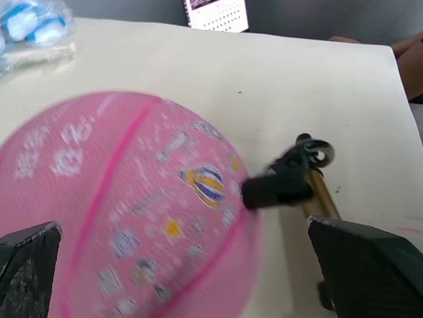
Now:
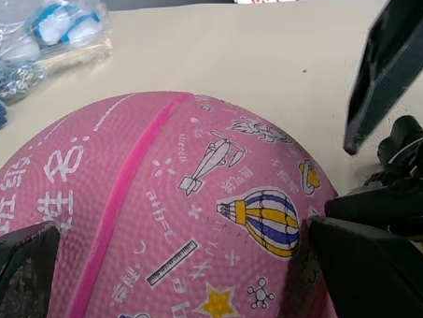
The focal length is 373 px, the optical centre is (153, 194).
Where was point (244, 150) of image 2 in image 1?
[195, 140]
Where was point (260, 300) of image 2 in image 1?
[197, 230]
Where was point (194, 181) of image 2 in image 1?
[164, 155]
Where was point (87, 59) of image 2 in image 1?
[52, 58]
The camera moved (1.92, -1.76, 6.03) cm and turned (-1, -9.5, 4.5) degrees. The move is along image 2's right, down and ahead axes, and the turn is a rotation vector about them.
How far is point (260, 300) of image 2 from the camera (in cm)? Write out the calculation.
Match in image 1: (197, 230)
Lens distortion: small
With the camera's turn undone = (197, 230) rotated by (1, 9.5, -4.5) degrees = (264, 218)
Shift in y = 218 − 300 = -82 px
Pixels from centre = 218 − 194 = 24 px
Depth = (focal length × move down − pixels from centre × move ahead) / shift = (373 × (-1.76) − 24 × 6.03) / (-82) = (-656.48 − 144.72) / (-82) = -801.2 / (-82) = 9.8 cm
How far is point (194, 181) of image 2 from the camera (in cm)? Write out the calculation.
Match in image 1: (164, 155)
Lens distortion: small
With the camera's turn undone = (164, 155) rotated by (1, 9.5, -4.5) degrees = (223, 144)
Shift in y = 144 − 181 = -37 px
Pixels from centre = 144 − 194 = -50 px
Depth = (focal length × move down − pixels from centre × move ahead) / shift = (373 × (-1.76) − (-50) × 6.03) / (-37) = (-656.48 − (-301.5)) / (-37) = -354.98 / (-37) = 9.6 cm
